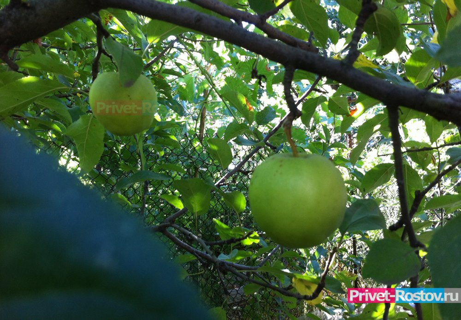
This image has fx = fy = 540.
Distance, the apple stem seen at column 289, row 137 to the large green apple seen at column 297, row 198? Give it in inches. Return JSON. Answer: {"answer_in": 1.9}
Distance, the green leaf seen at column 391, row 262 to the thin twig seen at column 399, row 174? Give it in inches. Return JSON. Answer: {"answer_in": 2.6}
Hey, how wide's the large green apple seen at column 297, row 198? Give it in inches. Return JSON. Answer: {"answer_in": 2.8}
